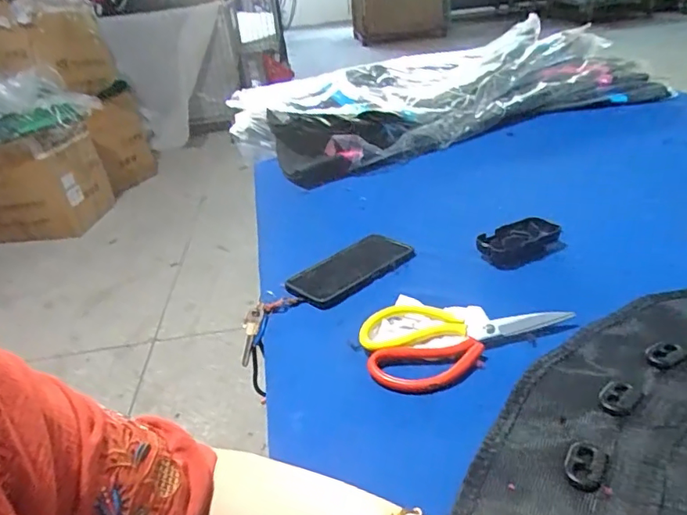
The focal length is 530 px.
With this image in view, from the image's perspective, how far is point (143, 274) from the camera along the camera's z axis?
2.322 metres

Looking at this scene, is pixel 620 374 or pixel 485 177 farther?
pixel 485 177

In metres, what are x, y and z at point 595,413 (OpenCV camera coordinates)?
(0.207, 0.128, 0.430)

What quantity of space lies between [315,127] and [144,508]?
0.847 metres

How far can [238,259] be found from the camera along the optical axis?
2.292 m

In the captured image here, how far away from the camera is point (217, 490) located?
13.09 inches

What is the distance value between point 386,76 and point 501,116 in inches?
15.71

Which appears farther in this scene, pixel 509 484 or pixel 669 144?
pixel 669 144

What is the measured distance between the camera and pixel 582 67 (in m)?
1.298

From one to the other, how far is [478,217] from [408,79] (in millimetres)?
539

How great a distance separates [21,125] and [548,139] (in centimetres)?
217.0

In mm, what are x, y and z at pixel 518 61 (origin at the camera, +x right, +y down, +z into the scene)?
(452, -507, 1378)

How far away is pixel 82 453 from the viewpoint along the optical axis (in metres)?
0.276

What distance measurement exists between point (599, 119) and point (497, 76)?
11.10 inches

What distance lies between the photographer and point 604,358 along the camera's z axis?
19.29 inches

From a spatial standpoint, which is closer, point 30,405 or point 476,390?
point 30,405

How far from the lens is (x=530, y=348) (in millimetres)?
510

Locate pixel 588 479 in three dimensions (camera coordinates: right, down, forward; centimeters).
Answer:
(17.5, 15.9, 37.4)

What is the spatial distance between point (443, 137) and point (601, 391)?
71.2cm

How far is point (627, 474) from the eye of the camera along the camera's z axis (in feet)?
1.226

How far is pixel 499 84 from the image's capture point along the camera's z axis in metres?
1.296

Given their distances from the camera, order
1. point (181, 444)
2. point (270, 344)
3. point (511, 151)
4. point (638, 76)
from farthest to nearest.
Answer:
1. point (638, 76)
2. point (511, 151)
3. point (270, 344)
4. point (181, 444)

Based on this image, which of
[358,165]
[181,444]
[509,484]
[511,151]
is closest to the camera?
[181,444]
